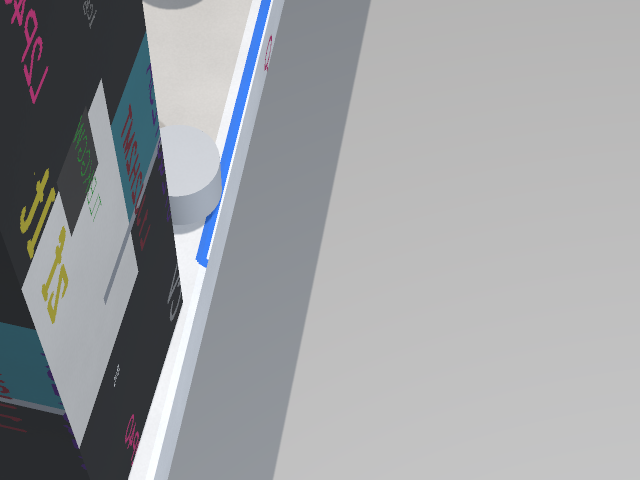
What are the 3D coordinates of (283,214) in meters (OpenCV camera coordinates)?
(-0.035, -0.025, 1.308)

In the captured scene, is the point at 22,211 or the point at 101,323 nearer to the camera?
the point at 22,211

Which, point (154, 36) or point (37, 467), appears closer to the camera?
point (37, 467)

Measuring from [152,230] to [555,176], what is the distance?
3.385 ft

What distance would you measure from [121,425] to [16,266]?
12.8 centimetres

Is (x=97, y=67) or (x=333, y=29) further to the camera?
(x=333, y=29)

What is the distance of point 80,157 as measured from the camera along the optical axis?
0.869 feet

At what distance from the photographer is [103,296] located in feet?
1.010

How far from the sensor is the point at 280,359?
123.4 cm

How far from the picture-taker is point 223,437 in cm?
119.6

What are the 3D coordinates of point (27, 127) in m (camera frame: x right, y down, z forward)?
(-0.049, -0.019, 0.229)

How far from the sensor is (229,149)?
0.439m

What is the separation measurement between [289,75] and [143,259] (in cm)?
106.1

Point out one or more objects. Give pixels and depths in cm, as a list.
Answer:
- cap [191, 173]: 41.3 cm

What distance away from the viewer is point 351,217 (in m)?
1.309

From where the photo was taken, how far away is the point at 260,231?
129.9 cm

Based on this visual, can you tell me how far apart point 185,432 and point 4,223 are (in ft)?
3.240

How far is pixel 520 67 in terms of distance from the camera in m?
1.402
